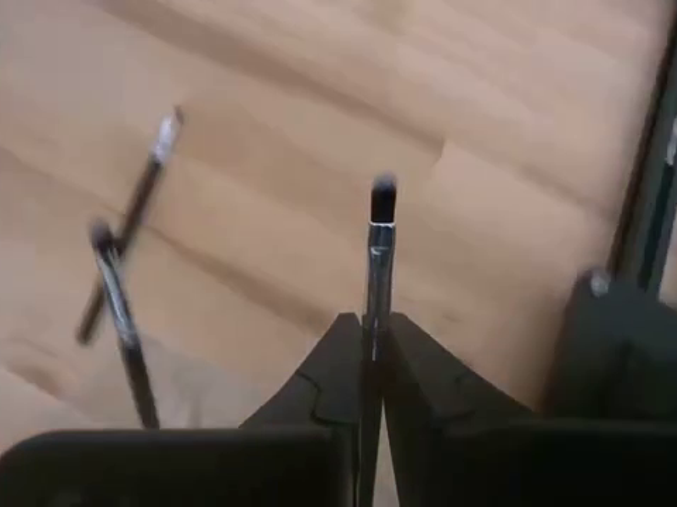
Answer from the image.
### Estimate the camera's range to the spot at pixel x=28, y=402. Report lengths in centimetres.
Estimated at 20.6 centimetres.

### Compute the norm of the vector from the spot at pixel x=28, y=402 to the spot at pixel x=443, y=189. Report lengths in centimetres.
That's roughly 24.3 centimetres.

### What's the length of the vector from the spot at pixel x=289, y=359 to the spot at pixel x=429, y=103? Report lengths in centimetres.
18.5 centimetres

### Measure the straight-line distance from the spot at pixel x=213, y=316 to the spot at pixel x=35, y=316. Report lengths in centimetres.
~8.6 centimetres

